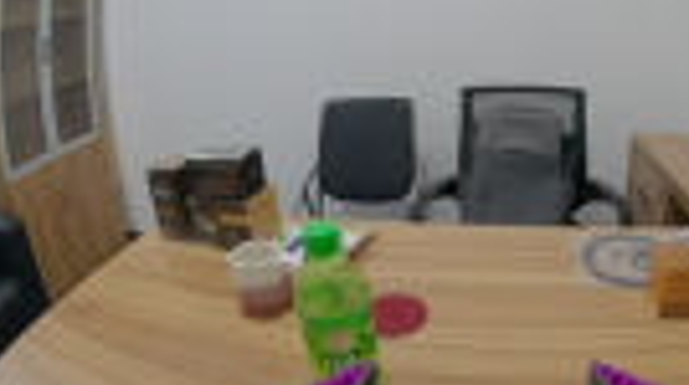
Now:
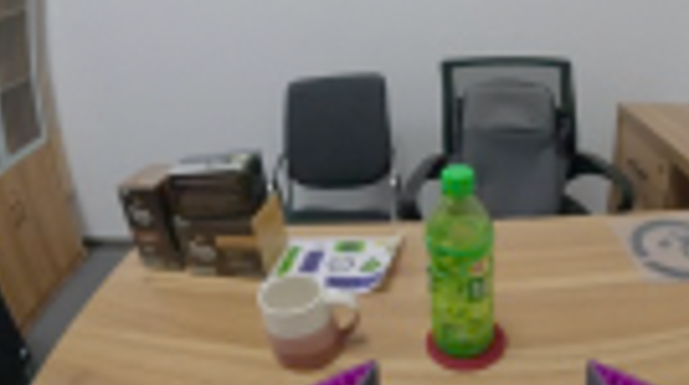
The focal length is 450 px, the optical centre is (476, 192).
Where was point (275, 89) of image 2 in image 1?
[312, 109]
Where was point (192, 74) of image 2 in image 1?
[240, 88]
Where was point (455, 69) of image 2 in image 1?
[474, 95]
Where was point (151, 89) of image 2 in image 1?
[202, 99]
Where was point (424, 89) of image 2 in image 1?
[447, 115]
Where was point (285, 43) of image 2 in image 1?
[326, 66]
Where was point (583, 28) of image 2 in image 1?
[608, 60]
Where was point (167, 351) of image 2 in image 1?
[160, 297]
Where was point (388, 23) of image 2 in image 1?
[421, 51]
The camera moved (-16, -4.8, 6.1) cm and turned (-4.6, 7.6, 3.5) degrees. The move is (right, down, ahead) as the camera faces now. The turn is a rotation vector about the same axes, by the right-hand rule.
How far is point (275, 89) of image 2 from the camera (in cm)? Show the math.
In image 1: (312, 109)
Lens distortion: too large to triangulate
Depth by eye: about 170.3 cm
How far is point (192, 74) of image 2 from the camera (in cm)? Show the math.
In image 1: (240, 88)
Lens distortion: too large to triangulate
Depth by eye: about 162.3 cm
